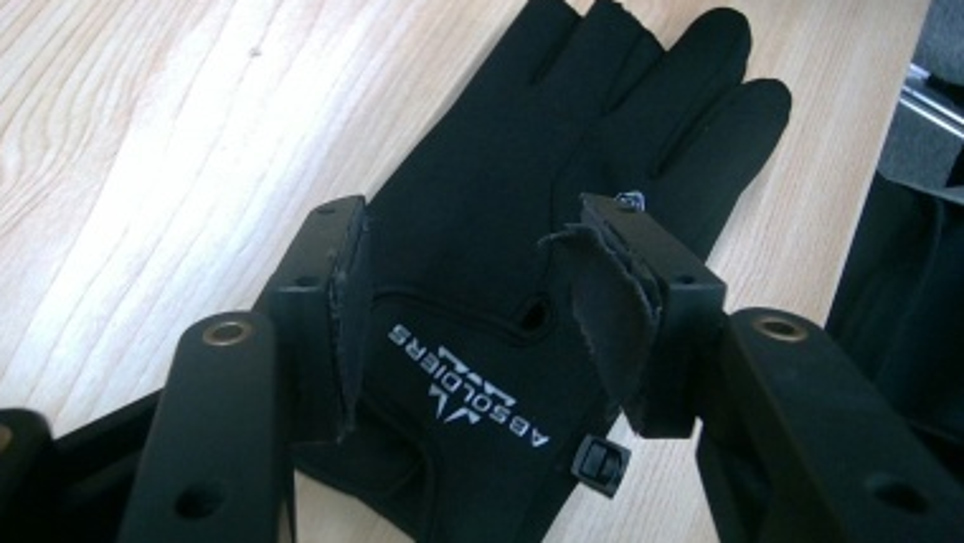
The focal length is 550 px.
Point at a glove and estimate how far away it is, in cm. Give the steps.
Pixel: (592, 112)
Endpoints: (376, 510), (652, 39)
Span in pixels = √((652 − 376)² + (510 − 39)²) = 546 px
Actual span ≈ 18.4 cm
Distance = focal length × actual span ÷ span in pixels = 550 × 18.4 ÷ 546 = 18.5 cm
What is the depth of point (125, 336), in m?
0.17
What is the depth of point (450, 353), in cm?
15.4
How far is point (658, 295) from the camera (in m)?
0.08
